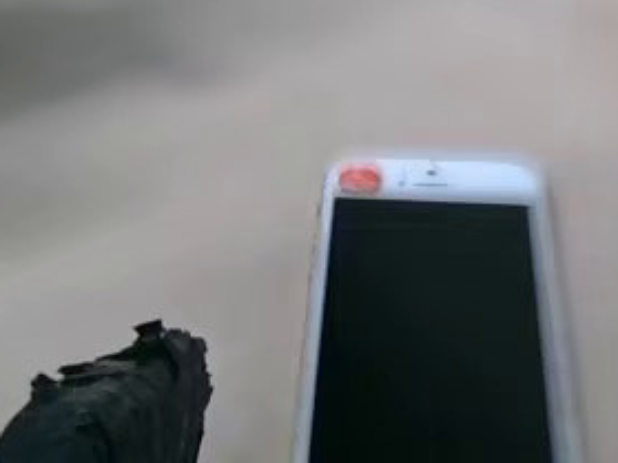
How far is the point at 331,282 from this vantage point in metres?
0.200

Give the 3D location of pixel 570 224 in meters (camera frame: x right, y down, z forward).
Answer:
(0.065, -0.002, 0.214)

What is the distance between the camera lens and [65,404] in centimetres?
7.7

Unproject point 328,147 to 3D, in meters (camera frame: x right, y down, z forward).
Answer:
(0.006, -0.022, 0.239)

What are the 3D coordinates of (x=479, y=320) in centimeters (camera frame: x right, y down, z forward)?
(3.8, 1.9, 18.9)

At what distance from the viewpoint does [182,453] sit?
0.311 feet

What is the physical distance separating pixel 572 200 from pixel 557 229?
1.2 centimetres

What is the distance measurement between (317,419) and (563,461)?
4.9cm

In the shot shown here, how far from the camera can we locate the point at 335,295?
0.197 m

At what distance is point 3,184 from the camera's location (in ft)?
0.758

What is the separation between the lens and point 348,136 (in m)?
0.241

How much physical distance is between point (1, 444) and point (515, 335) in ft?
0.436

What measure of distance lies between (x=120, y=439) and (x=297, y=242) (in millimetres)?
141

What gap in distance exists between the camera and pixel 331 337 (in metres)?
0.188

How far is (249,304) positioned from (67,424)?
5.04 inches

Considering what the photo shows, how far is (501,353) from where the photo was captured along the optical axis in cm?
18.2

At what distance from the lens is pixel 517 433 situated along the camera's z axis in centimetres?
16.7
